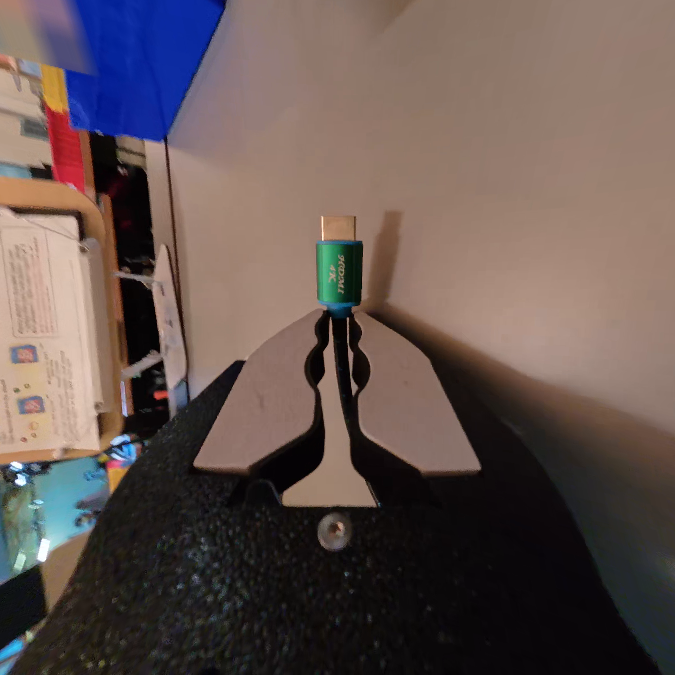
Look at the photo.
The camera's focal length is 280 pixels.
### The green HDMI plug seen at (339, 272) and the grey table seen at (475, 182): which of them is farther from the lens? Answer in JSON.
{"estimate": "green HDMI plug"}

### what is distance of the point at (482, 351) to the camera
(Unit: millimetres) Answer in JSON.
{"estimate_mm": 100}

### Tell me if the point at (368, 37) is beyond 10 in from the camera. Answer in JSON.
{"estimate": false}

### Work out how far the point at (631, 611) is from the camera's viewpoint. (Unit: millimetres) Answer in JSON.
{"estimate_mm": 76}

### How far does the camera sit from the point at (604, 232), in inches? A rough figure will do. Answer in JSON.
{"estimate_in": 3}

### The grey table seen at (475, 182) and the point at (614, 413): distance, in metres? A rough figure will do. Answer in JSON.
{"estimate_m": 0.08}

